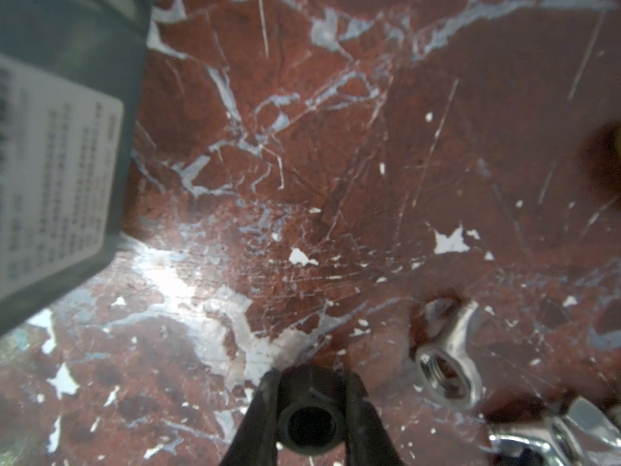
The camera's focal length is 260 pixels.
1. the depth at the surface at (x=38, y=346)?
0.088 m
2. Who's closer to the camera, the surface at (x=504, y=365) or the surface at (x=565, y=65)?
the surface at (x=565, y=65)
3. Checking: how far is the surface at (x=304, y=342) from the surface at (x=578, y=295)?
0.099 m
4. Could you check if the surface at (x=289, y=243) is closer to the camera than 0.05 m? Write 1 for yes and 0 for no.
0
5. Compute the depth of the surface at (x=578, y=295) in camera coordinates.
0.095 m
